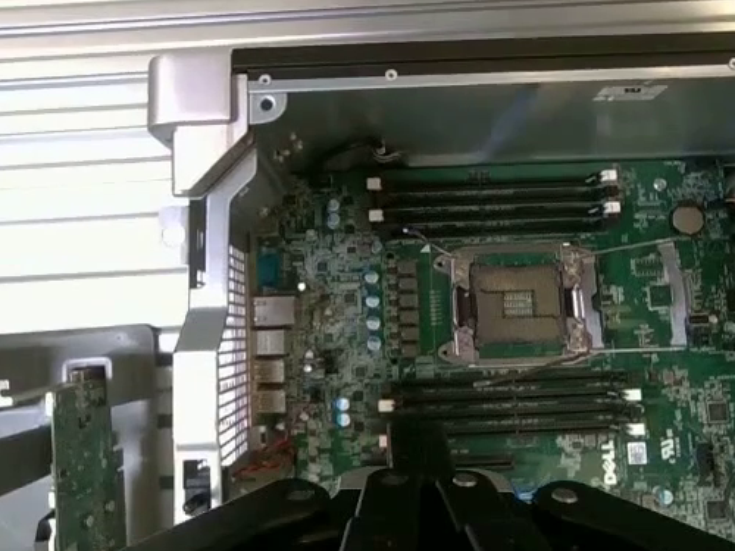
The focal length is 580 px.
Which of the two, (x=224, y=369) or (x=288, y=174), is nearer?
(x=224, y=369)

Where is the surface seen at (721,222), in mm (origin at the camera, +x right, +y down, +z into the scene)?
(229, -34, 368)

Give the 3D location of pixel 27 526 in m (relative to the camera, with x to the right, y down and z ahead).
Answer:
(-0.216, 0.159, 0.369)

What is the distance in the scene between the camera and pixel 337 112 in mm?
263

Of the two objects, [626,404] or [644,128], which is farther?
[626,404]

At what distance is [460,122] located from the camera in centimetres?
29.2

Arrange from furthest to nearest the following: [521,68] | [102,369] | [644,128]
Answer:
[102,369]
[644,128]
[521,68]

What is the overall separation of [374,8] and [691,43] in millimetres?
222

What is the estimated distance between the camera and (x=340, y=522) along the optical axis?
0.101 meters

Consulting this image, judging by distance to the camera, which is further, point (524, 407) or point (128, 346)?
point (128, 346)

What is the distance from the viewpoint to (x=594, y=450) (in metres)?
0.355

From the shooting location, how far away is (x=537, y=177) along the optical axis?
37.2 centimetres

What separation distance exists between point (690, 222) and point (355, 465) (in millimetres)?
262

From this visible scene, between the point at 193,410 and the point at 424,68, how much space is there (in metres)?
0.158

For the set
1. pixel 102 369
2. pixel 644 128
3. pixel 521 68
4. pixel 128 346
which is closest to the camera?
pixel 521 68

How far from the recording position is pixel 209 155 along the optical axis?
9.08 inches

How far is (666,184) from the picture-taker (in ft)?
1.217

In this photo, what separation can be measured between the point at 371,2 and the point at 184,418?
0.309m

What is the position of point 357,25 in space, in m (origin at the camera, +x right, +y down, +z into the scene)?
(-0.007, -0.172, 0.392)

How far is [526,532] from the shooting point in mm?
88

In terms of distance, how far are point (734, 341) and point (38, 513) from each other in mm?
452

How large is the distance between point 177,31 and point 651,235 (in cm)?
35.0

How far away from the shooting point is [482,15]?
388 millimetres
